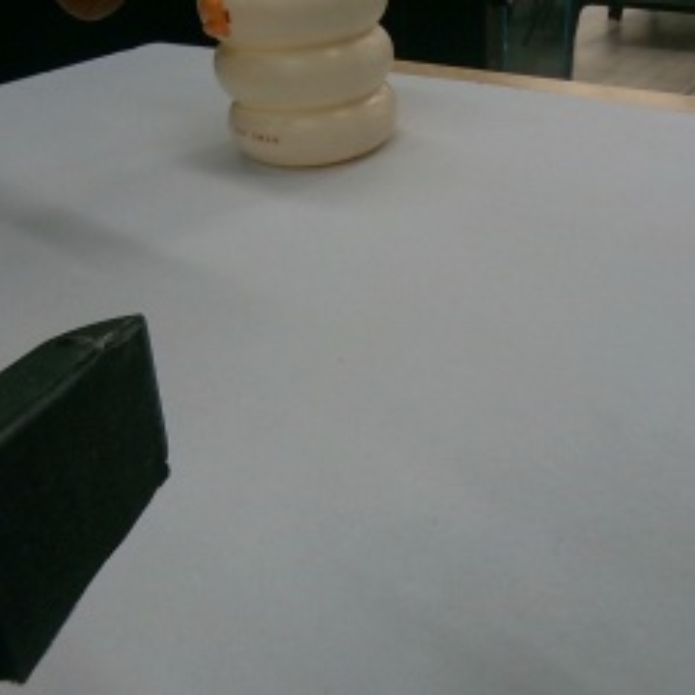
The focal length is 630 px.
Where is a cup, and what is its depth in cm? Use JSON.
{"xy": [308, 79], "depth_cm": 33.2}
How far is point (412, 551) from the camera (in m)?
0.162
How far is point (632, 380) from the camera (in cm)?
20.7
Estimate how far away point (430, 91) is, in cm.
47.7
